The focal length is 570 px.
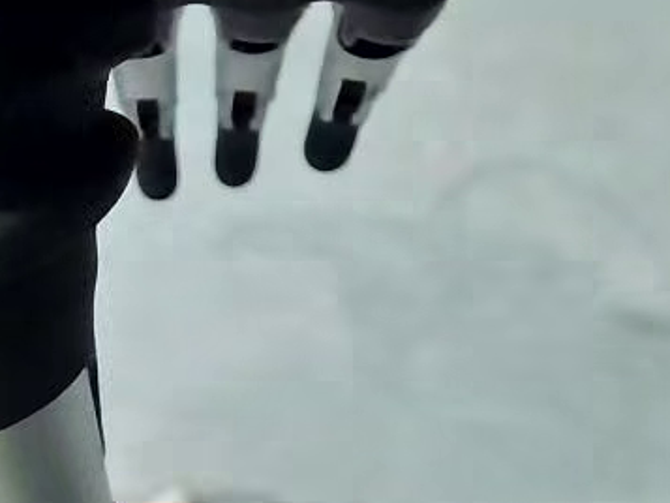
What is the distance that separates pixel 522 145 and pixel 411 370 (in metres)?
0.15

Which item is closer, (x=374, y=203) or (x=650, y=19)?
(x=374, y=203)

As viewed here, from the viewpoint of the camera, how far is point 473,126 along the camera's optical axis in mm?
337

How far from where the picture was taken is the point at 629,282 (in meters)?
0.40

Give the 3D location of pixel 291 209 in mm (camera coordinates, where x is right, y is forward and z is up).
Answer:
(-21, 276, 21)

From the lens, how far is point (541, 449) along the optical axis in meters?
0.36

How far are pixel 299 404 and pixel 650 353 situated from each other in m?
0.26

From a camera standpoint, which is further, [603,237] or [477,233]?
[603,237]

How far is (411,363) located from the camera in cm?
31.5

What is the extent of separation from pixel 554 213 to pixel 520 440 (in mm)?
134

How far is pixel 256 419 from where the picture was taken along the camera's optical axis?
26.6cm

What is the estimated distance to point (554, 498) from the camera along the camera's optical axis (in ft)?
1.21

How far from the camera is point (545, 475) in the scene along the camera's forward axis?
14.40 inches

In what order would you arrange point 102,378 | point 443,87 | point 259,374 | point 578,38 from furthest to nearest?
point 578,38
point 443,87
point 259,374
point 102,378

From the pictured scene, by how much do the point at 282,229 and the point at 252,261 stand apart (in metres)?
0.02

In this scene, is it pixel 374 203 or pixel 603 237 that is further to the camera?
pixel 603 237

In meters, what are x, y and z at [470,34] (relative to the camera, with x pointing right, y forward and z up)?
(0.072, 0.336, 0.120)

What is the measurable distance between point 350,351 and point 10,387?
0.788 ft

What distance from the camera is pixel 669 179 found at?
0.42 m

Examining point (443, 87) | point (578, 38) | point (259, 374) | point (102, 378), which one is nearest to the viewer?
point (102, 378)

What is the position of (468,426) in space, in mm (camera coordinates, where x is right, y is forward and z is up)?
(71, 335, -97)

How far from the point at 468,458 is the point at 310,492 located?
99 millimetres

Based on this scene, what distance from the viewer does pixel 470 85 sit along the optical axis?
336 mm
